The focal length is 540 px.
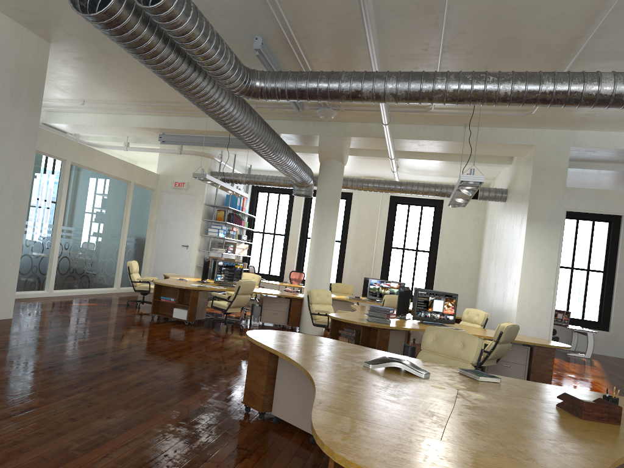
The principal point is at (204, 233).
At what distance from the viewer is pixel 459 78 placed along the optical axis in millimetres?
5628

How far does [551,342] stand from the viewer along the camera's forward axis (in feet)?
28.1

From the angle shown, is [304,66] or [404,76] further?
[304,66]

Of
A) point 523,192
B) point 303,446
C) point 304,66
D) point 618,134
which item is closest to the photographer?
point 303,446

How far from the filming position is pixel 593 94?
17.1ft

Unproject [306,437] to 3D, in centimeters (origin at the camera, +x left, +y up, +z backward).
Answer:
(-89, -175, -466)

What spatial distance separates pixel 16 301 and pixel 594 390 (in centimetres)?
1031

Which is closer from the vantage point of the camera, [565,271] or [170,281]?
[170,281]

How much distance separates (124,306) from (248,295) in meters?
3.05

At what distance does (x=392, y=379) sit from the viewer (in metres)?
3.90

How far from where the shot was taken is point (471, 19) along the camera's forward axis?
19.9ft

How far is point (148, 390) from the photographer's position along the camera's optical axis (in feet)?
18.0

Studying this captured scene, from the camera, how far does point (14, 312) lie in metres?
9.20

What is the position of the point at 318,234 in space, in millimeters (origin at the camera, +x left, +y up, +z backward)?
(-2411, -19, -11396)

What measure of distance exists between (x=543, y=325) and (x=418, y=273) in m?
14.9

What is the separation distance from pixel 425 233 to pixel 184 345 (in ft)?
62.1

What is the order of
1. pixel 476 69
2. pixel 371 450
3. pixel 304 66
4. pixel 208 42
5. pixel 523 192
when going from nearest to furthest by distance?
pixel 371 450 → pixel 208 42 → pixel 476 69 → pixel 304 66 → pixel 523 192

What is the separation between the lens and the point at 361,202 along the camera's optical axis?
17332 millimetres

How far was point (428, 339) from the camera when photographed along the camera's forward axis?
218 inches

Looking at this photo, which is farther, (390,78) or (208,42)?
(390,78)

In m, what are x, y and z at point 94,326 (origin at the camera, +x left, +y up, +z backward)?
(1.79, -1.51, -8.78)

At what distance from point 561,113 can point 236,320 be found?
23.5 feet

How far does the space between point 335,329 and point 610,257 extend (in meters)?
11.6
